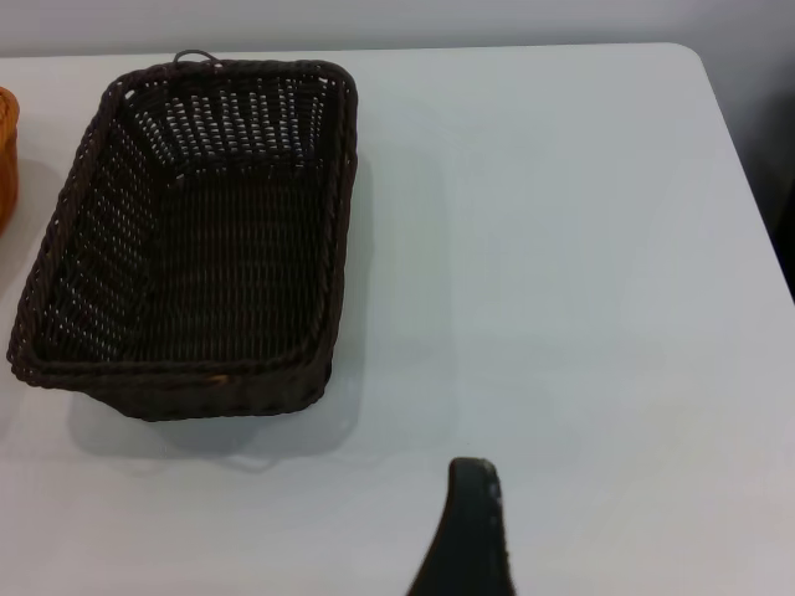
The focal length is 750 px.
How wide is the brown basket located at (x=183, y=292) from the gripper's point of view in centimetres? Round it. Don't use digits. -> Twenty centimetres
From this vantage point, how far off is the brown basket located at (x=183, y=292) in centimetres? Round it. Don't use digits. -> Fifty-eight centimetres
